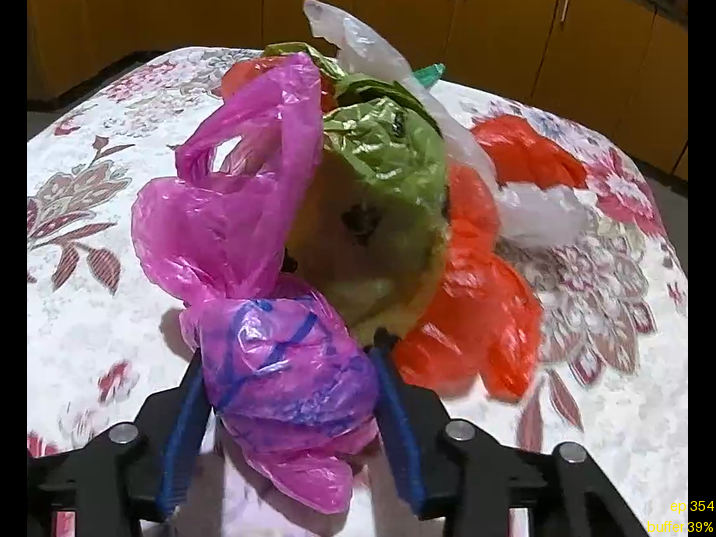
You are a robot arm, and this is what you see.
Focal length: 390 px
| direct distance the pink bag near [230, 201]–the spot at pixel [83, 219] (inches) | 5.5 |
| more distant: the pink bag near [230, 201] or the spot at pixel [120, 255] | spot at pixel [120, 255] |
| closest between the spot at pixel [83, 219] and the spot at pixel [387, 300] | spot at pixel [387, 300] |
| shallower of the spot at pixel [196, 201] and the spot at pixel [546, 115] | spot at pixel [196, 201] |
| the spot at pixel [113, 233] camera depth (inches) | 7.1 |
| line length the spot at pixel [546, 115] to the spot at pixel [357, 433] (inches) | 13.8 |
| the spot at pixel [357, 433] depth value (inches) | 4.2 |
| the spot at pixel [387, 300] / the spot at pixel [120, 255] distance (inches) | 5.4 |
